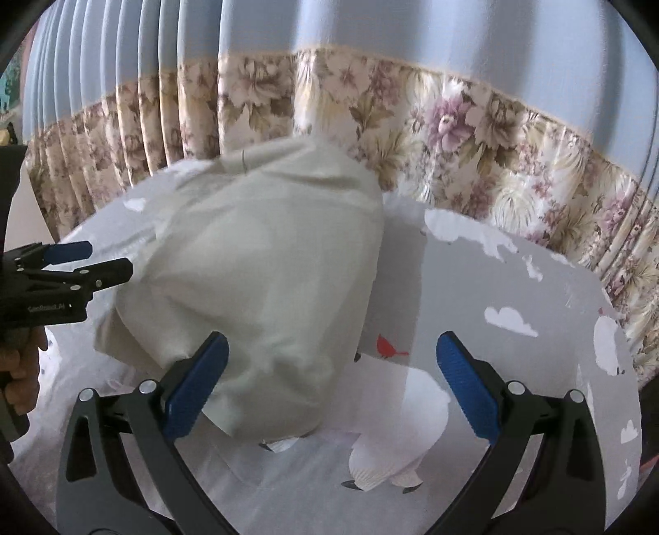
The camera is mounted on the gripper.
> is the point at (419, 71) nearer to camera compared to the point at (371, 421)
no
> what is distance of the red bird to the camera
Maybe 20.4 cm.
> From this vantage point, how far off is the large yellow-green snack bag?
I don't see a large yellow-green snack bag.
